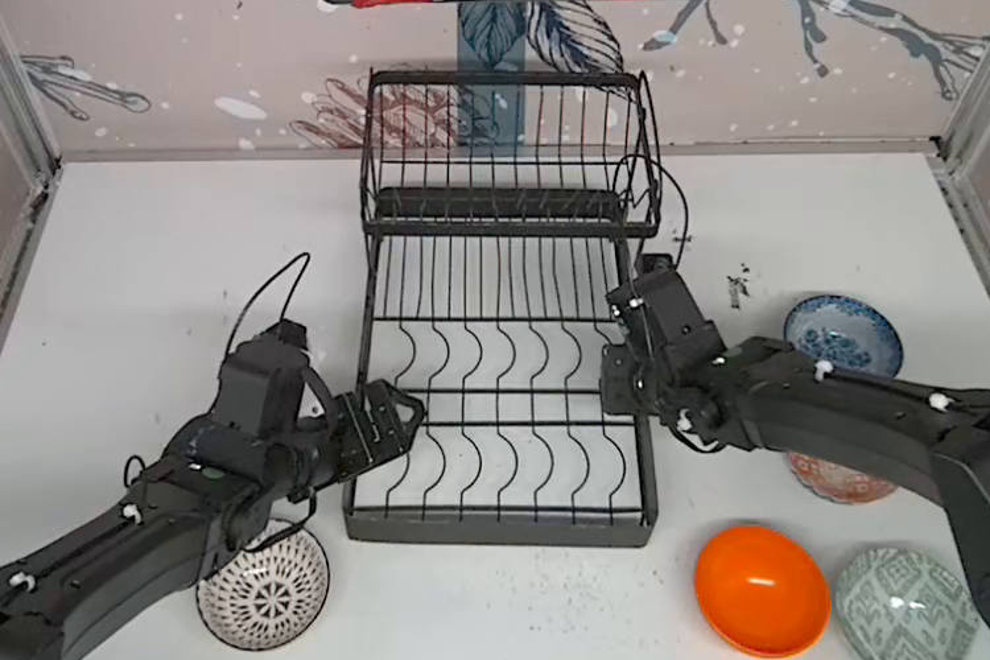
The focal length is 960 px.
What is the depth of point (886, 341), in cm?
100.0
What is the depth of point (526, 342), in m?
1.036
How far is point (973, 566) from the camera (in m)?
0.512
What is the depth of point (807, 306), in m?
1.028
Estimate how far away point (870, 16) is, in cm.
116.1
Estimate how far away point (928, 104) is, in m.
1.247
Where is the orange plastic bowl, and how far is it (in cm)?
(759, 590), 86.3 cm
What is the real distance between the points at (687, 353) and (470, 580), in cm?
30.7
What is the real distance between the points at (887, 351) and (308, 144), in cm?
75.1
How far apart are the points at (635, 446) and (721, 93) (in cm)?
51.3
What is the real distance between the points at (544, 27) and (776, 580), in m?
0.667
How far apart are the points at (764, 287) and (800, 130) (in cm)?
28.5
